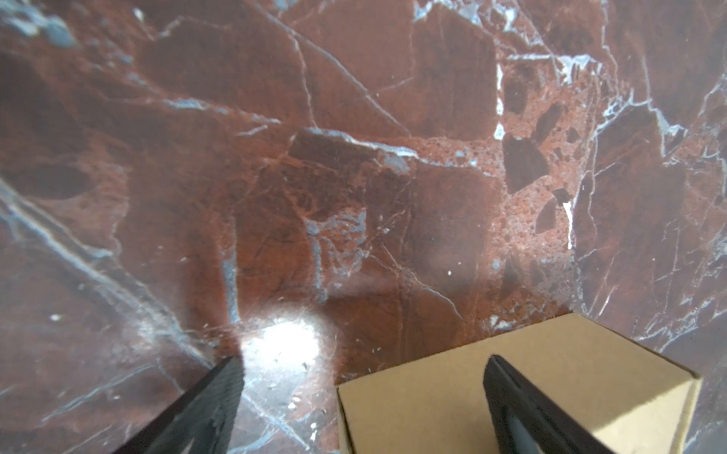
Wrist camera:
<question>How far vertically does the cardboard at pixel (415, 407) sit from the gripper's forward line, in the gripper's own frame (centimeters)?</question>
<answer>1.8 centimetres down</answer>
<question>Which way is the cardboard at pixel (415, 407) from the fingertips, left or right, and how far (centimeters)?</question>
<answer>2.2 centimetres right</answer>
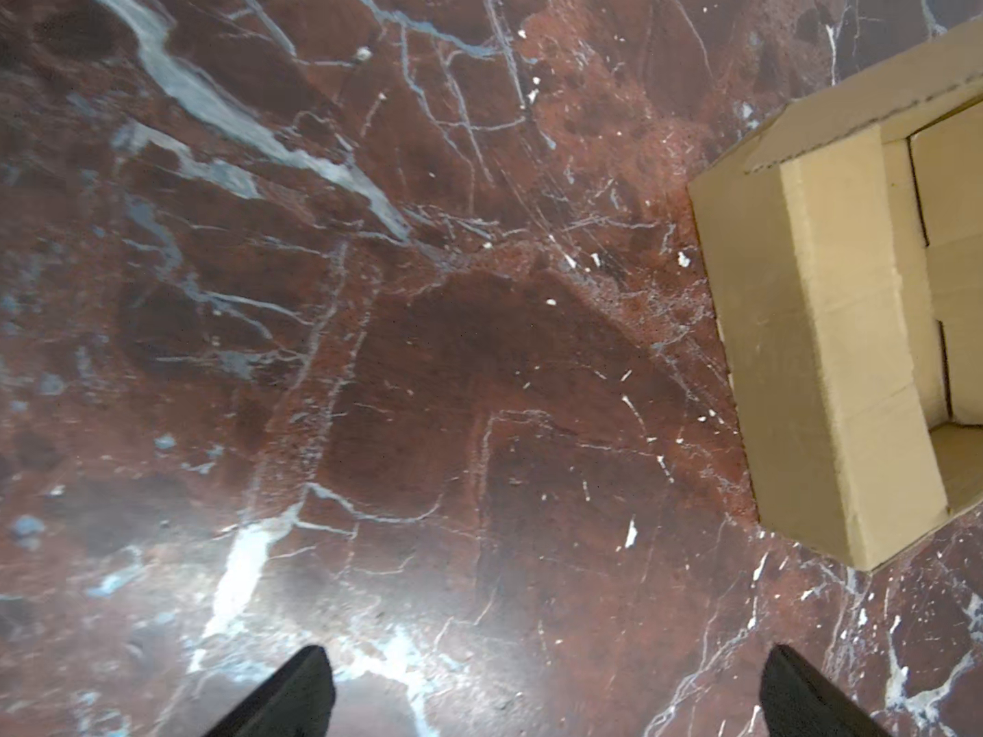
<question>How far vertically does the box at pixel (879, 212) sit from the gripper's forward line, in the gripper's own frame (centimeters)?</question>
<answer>7.2 centimetres up</answer>
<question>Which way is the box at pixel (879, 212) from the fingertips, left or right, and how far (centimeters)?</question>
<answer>12.4 centimetres right</answer>
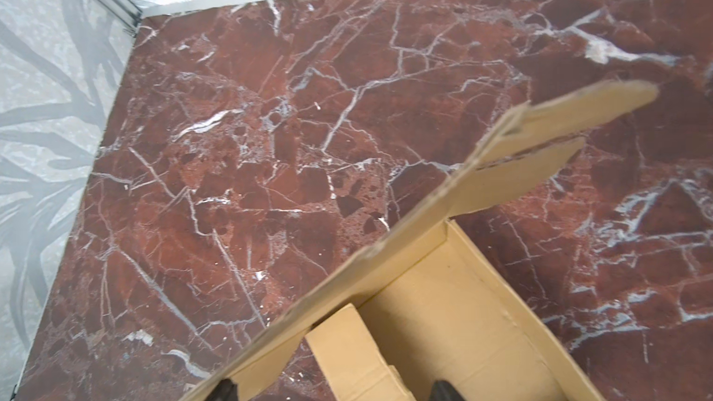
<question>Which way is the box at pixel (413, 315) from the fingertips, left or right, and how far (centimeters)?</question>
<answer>8.2 centimetres right</answer>
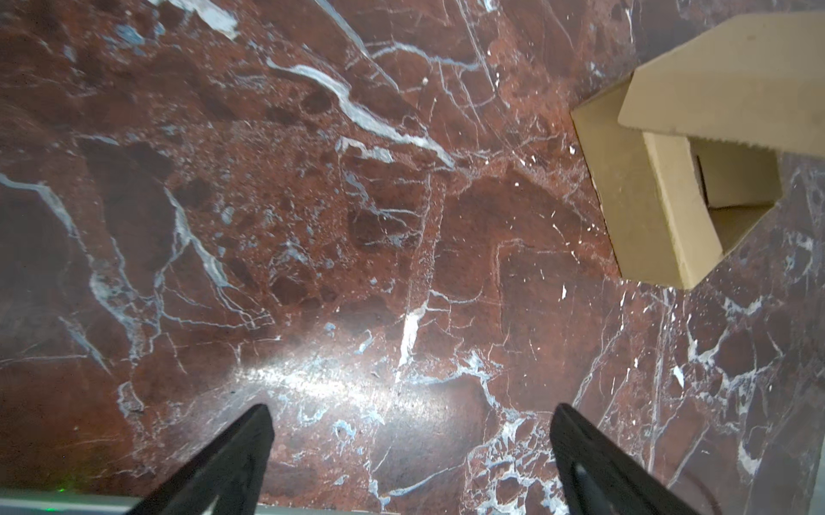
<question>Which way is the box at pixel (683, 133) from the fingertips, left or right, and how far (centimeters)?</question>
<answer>17.0 centimetres right</answer>
